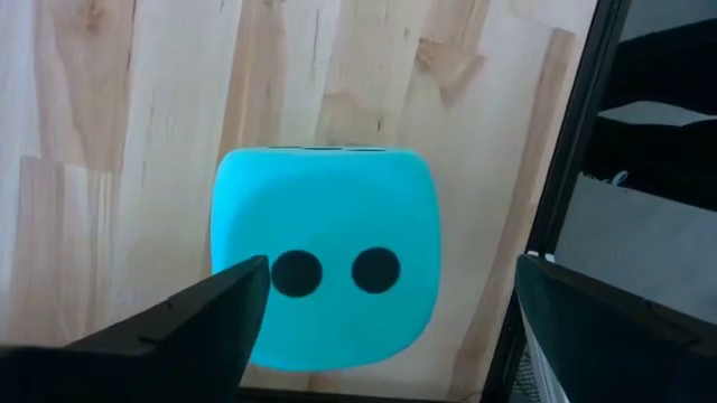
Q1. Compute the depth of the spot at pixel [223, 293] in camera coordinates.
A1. It's roughly 7.9 centimeters from the lens.

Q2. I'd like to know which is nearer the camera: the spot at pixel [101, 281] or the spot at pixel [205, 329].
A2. I'd say the spot at pixel [205, 329].

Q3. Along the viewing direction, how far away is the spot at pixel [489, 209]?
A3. About 21.3 centimeters from the camera.

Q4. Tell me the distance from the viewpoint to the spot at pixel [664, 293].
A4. 113.0 centimeters from the camera.

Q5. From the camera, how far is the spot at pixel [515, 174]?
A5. Depth: 21.1 centimeters.

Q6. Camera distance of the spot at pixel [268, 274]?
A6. It's roughly 10.7 centimeters from the lens.

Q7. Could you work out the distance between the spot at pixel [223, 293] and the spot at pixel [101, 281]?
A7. Best guess: 14.7 centimeters.

